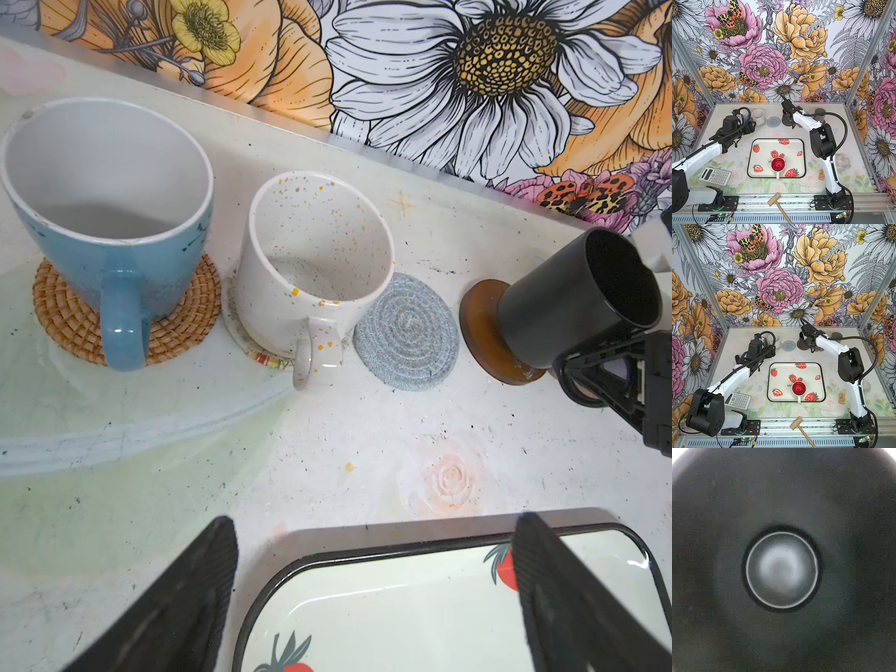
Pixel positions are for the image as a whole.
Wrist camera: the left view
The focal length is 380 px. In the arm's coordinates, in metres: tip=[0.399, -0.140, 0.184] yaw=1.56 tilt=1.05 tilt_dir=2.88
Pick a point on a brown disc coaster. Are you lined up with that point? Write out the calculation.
Brown disc coaster: pixel (483, 332)
Spot straight below the gripper: (258, 556)
Offset right in the image ≈ 0.186 m
Offset up in the image ≈ 0.180 m
Image right, in the arm's axes = (cos(yaw), sin(yaw)) = (cos(1.56), sin(1.56)) = (0.011, 1.000)
Image up, in the arm's axes = (-sin(yaw), cos(yaw)) = (-1.000, 0.011)
Move = offset right * image right + offset up * image up = 0.186 * (0.011, 1.000) + 0.180 * (-1.000, 0.011) = (-0.178, 0.188) m
Goal = tip + move = (0.399, -0.140) + (-0.178, 0.188) = (0.221, 0.048) m
Length of the move = sqrt((-0.178)^2 + 0.188^2) = 0.259 m
Lined up (within 0.02 m)? 0.259 >= 0.02, so no
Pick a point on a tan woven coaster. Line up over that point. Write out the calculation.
Tan woven coaster: pixel (68, 317)
Spot straight below the gripper: (258, 556)
Offset right in the image ≈ -0.135 m
Offset up in the image ≈ 0.120 m
Image right, in the arm's axes = (cos(yaw), sin(yaw)) = (cos(1.56), sin(1.56)) = (0.011, 1.000)
Image up, in the arm's axes = (-sin(yaw), cos(yaw)) = (-1.000, 0.011)
Move = offset right * image right + offset up * image up = -0.135 * (0.011, 1.000) + 0.120 * (-1.000, 0.011) = (-0.121, -0.134) m
Goal = tip + move = (0.399, -0.140) + (-0.121, -0.134) = (0.278, -0.274) m
Length of the move = sqrt((-0.121)^2 + (-0.134)^2) = 0.181 m
Lined up to begin with (within 0.02 m)? 0.181 >= 0.02, so no
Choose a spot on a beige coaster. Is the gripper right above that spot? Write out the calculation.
Beige coaster: pixel (255, 347)
Spot straight below the gripper: (258, 556)
Offset right in the image ≈ -0.023 m
Offset up in the image ≈ 0.122 m
Image right, in the arm's axes = (cos(yaw), sin(yaw)) = (cos(1.56), sin(1.56)) = (0.011, 1.000)
Image up, in the arm's axes = (-sin(yaw), cos(yaw)) = (-1.000, 0.011)
Move = offset right * image right + offset up * image up = -0.023 * (0.011, 1.000) + 0.122 * (-1.000, 0.011) = (-0.122, -0.022) m
Goal = tip + move = (0.399, -0.140) + (-0.122, -0.022) = (0.277, -0.162) m
Length of the move = sqrt((-0.122)^2 + (-0.022)^2) = 0.124 m
Lined up (within 0.02 m)? 0.124 >= 0.02, so no
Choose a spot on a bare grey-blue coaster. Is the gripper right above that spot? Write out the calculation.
Bare grey-blue coaster: pixel (407, 332)
Spot straight below the gripper: (258, 556)
Offset right in the image ≈ 0.103 m
Offset up in the image ≈ 0.163 m
Image right, in the arm's axes = (cos(yaw), sin(yaw)) = (cos(1.56), sin(1.56)) = (0.011, 1.000)
Image up, in the arm's axes = (-sin(yaw), cos(yaw)) = (-1.000, 0.011)
Move = offset right * image right + offset up * image up = 0.103 * (0.011, 1.000) + 0.163 * (-1.000, 0.011) = (-0.162, 0.105) m
Goal = tip + move = (0.399, -0.140) + (-0.162, 0.105) = (0.237, -0.035) m
Length of the move = sqrt((-0.162)^2 + 0.105^2) = 0.193 m
Lined up (within 0.02 m)? 0.193 >= 0.02, so no
